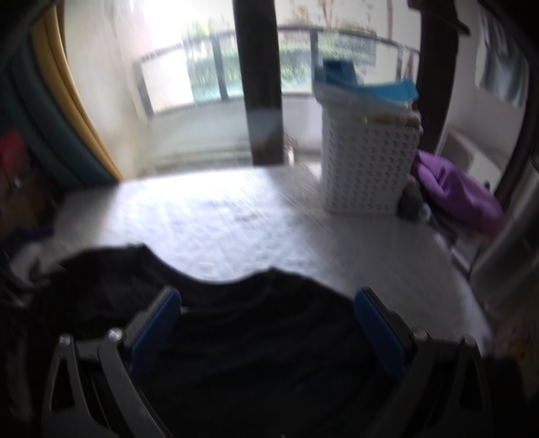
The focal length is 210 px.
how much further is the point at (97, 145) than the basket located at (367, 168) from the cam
83 millimetres
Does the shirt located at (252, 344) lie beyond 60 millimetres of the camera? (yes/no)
yes
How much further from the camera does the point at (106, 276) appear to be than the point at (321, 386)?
89 millimetres
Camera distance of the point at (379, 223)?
226 millimetres
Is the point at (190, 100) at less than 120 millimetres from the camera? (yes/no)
no
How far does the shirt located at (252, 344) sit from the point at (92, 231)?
330 millimetres
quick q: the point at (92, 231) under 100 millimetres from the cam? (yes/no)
no
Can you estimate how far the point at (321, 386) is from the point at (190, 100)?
427 millimetres
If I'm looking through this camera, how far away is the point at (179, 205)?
287 millimetres
